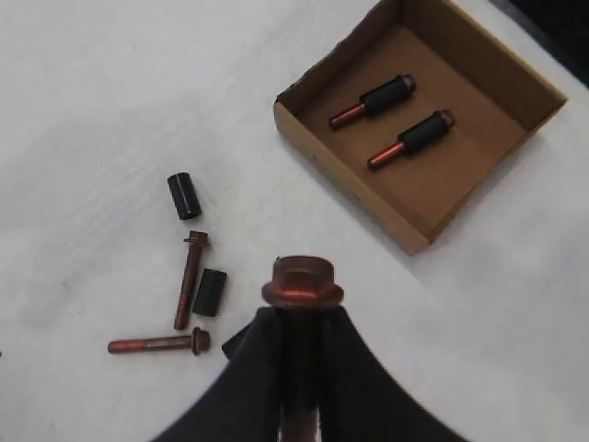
1. what is distance of the rusty bolt at (303, 283) to the camera
(A) 10.1 centimeters
(B) 30.3 centimeters
(C) 17.5 centimeters
(D) 52.5 centimeters
(A) 10.1 centimeters
2. How distant is the surface at (134, 351) from the rusty bolt at (303, 283)?
(A) 105.6 centimeters
(B) 14.3 centimeters
(C) 27.9 centimeters
(D) 54.3 centimeters
(C) 27.9 centimeters
3. What's the spatial distance between the surface at (498, 192) and the surface at (258, 363)?
(A) 116.2 centimeters
(B) 32.6 centimeters
(C) 219.3 centimeters
(D) 61.6 centimeters
(B) 32.6 centimeters
4. What depth does the camera see the surface at (324, 79) at?
(A) 35.9 centimeters
(B) 79.0 centimeters
(A) 35.9 centimeters
